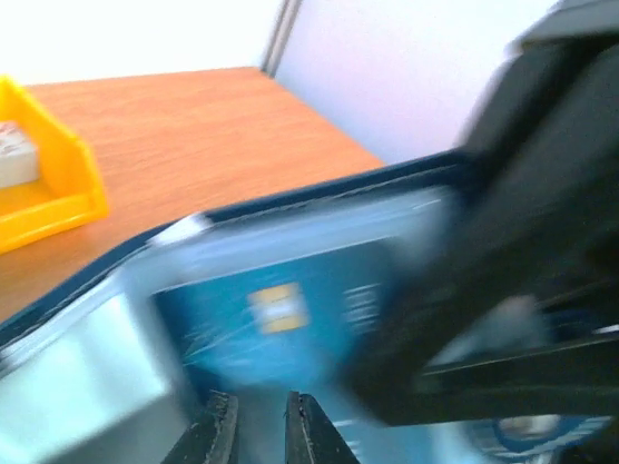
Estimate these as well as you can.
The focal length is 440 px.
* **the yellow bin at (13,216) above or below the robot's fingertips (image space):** above
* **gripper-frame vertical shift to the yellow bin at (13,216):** 2 inches down
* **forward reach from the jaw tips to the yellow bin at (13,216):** 11 inches
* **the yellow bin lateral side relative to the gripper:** left
